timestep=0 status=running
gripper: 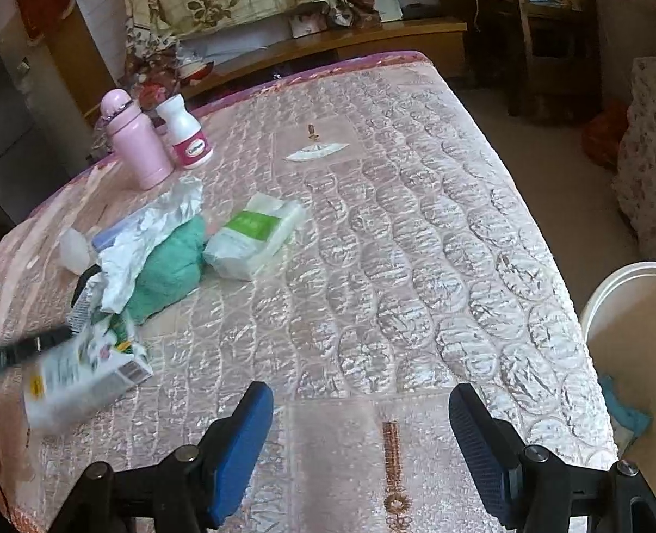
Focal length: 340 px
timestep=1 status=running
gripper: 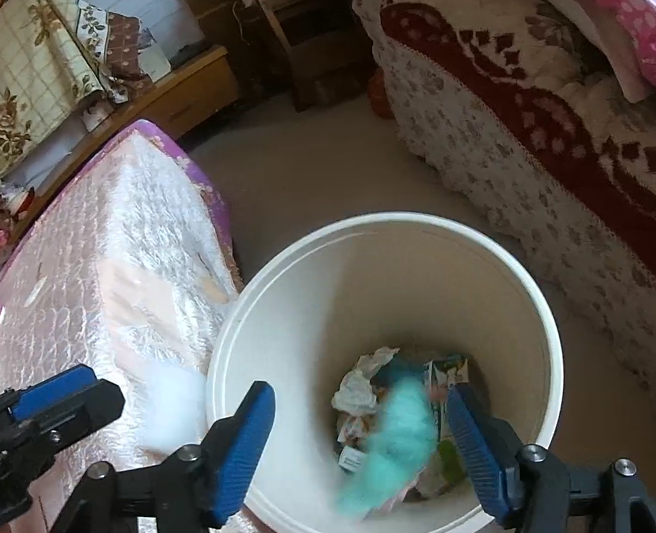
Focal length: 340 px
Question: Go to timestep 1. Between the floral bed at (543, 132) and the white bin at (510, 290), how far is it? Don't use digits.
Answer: twenty-two centimetres

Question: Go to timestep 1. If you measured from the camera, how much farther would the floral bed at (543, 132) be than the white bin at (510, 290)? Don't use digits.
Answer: nine centimetres

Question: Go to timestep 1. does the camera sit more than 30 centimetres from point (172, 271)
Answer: yes

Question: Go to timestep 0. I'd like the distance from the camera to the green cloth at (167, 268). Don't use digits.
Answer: twenty-four centimetres

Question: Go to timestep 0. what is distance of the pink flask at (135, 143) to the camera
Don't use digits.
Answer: forty centimetres

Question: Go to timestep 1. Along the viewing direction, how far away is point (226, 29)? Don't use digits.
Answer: one hundred twenty-seven centimetres

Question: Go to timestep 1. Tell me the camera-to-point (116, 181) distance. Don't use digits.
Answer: forty centimetres

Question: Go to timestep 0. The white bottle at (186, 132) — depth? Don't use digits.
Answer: forty-one centimetres

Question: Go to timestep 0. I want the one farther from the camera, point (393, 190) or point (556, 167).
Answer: point (556, 167)

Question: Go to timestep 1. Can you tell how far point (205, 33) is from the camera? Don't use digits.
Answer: one hundred twenty-five centimetres

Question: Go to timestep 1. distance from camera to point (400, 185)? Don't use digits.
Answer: eighty-four centimetres

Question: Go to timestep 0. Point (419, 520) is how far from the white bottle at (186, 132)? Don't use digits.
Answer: forty-eight centimetres

